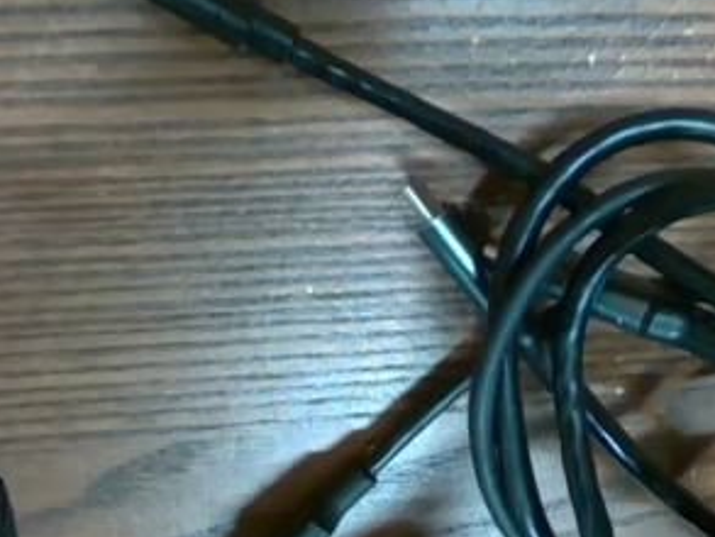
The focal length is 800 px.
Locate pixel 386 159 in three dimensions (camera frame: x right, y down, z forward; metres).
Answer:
(0.005, -0.019, 0.136)

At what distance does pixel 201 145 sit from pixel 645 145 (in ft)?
0.25

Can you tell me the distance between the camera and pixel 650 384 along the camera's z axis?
0.15 metres

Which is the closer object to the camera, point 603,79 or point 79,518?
point 603,79

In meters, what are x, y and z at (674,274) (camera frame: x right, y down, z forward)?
(0.051, 0.001, 0.123)

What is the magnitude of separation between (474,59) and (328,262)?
0.04m

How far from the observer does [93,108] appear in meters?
0.13

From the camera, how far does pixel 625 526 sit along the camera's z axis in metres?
0.17

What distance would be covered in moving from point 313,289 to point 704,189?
0.07m

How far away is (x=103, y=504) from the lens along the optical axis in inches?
6.19

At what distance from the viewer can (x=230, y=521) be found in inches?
6.28

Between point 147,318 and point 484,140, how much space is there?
6.7 cm

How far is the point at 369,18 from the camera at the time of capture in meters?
0.13

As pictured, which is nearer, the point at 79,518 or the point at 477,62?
the point at 477,62

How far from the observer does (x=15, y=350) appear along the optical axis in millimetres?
145

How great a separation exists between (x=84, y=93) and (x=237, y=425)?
0.07 metres

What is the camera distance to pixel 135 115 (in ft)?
0.43

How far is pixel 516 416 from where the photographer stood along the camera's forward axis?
0.13 m

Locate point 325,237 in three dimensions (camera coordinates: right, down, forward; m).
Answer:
(-0.005, -0.005, 0.140)
